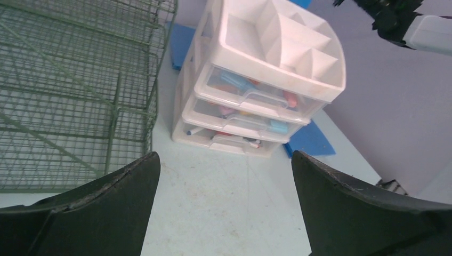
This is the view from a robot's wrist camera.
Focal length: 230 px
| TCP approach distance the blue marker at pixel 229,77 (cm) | 20.5 |
